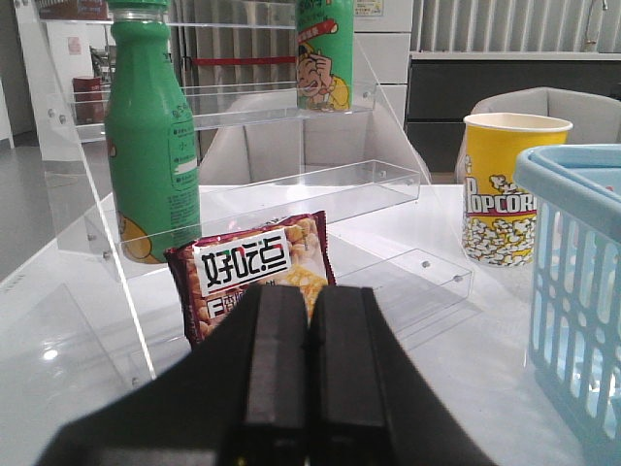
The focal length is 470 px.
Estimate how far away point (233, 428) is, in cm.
6.6
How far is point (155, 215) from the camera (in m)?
0.366
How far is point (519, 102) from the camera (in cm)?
115.1
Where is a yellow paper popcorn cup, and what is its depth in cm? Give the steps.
Pixel: (500, 183)
Endpoints: (508, 265), (518, 114)
Apparent span = √((518 - 508)² + (265 - 114)²) = 151 px
Physical span ≈ 19.7 cm
Distance from the camera = focal length · physical span / apparent span = 470 · 19.7 / 151 = 61.3 cm
